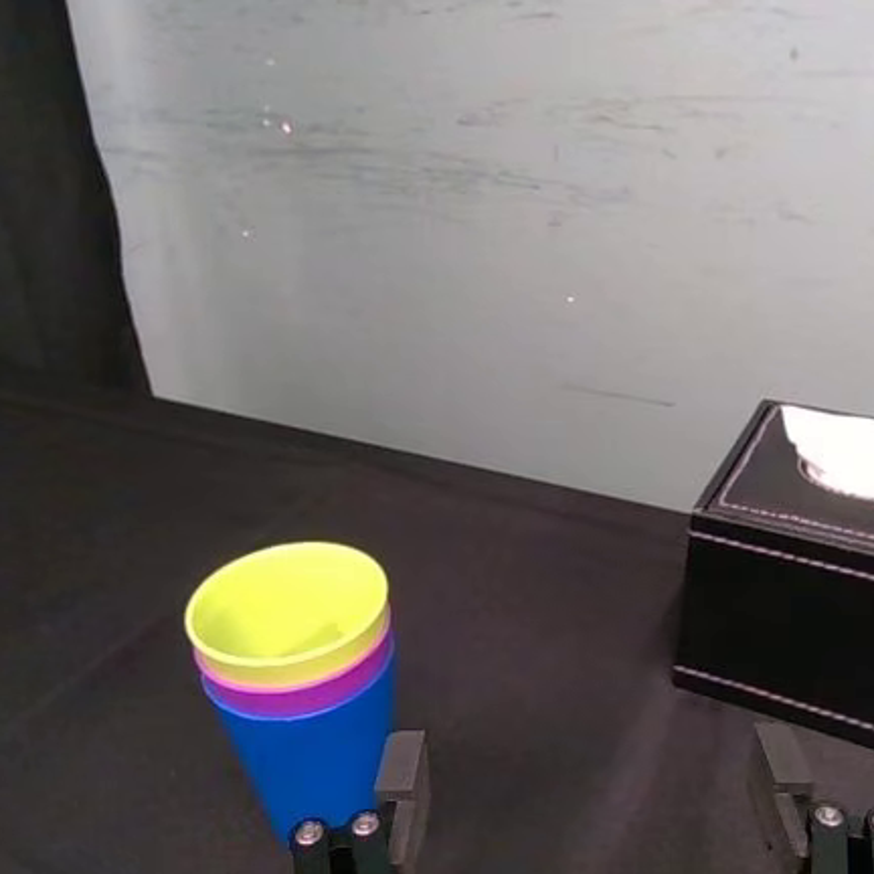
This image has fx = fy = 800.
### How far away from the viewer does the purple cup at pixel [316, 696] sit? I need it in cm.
24.2 cm

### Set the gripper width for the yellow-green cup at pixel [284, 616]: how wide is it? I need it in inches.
2.4 in

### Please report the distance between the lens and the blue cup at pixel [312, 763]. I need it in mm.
257 mm

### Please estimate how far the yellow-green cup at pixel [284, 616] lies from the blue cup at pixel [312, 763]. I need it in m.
0.057 m

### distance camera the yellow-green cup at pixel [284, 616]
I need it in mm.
289 mm

